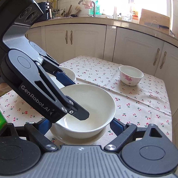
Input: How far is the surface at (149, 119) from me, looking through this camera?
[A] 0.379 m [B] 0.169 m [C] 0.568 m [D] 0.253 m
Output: D
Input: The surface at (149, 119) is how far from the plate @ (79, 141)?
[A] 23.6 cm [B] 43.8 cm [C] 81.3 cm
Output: A
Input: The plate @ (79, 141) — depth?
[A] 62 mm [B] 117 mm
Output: B
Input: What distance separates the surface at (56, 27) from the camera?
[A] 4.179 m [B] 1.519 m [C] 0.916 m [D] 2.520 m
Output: C
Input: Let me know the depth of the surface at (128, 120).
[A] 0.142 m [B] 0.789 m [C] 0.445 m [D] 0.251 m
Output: D
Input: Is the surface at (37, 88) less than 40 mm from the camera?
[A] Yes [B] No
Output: B
